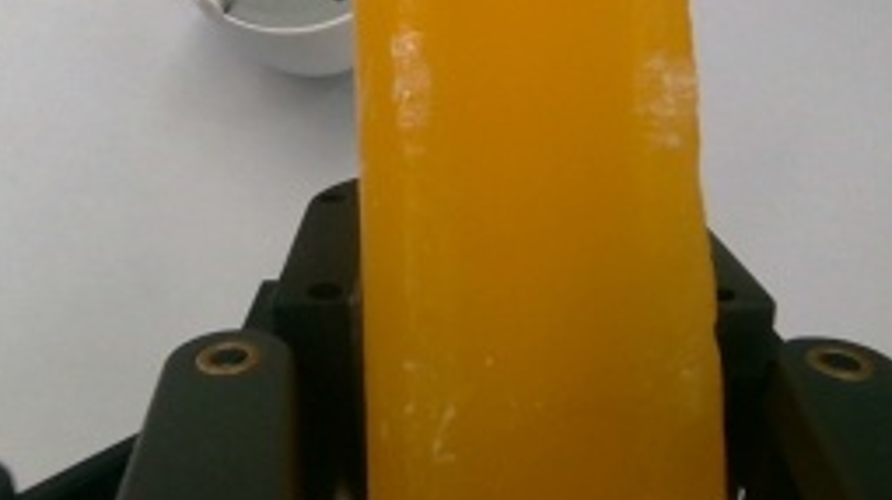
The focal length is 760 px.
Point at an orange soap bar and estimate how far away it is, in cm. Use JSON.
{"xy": [540, 358], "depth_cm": 7.3}
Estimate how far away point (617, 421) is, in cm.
7.3
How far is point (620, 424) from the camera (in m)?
0.073
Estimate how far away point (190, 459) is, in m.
0.062
